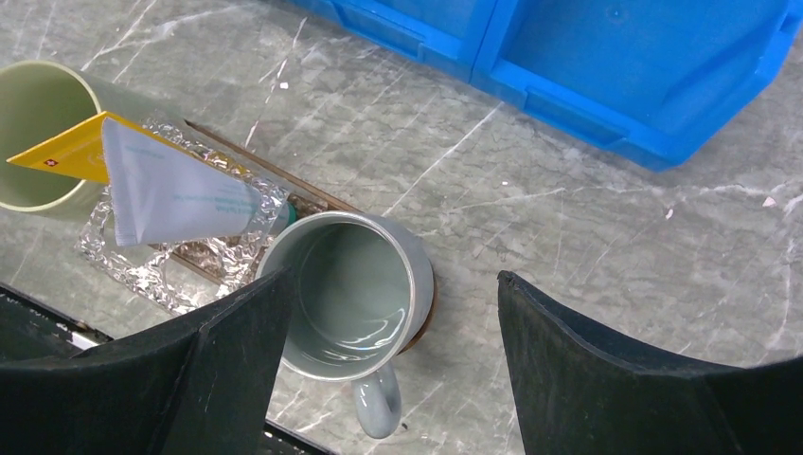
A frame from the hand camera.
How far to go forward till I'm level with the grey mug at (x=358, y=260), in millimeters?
92
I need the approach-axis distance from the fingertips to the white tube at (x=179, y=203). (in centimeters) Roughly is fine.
4
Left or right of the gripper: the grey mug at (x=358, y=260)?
left
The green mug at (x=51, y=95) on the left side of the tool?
Yes
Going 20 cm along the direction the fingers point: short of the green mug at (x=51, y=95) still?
No
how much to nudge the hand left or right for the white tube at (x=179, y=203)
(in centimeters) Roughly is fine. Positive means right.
-10
